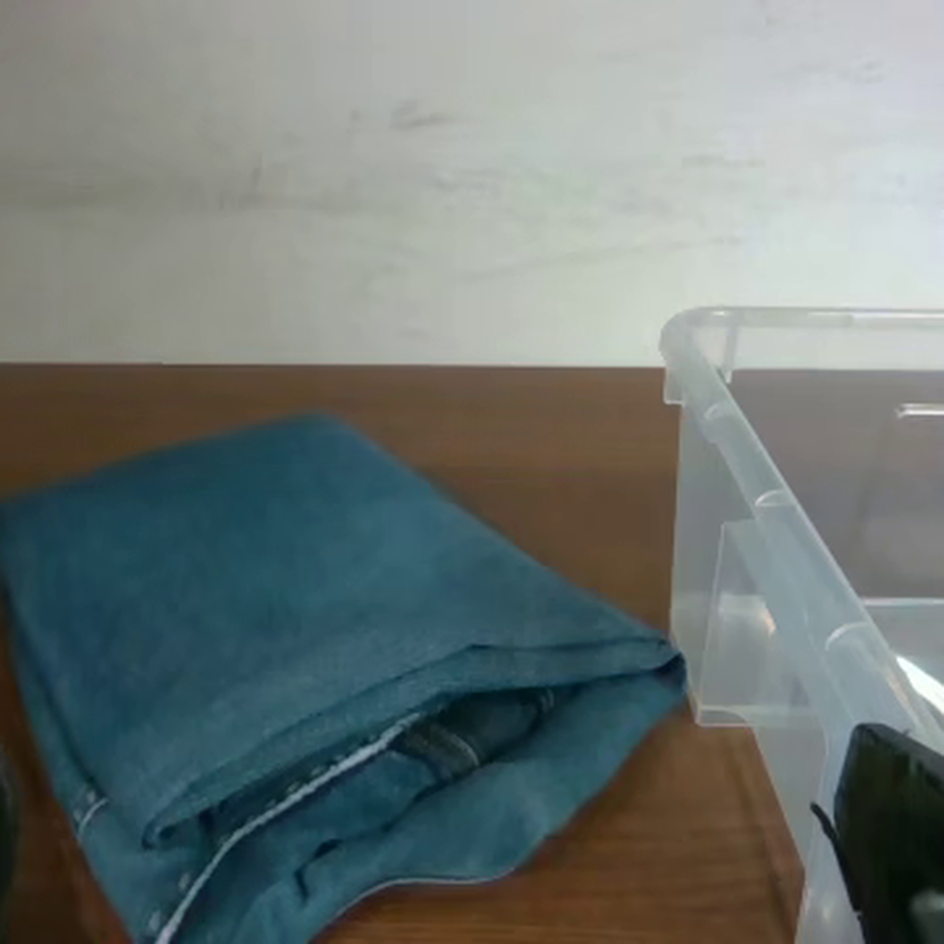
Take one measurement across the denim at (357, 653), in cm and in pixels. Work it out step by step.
Real span ≈ 20.1 cm
Edges: (44, 756), (570, 585)
Span in the image = sqrt((570 - 44)^2 + (756 - 585)^2) = 553 px
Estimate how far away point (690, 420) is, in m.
0.293
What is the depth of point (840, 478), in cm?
35.3
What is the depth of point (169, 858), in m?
0.240
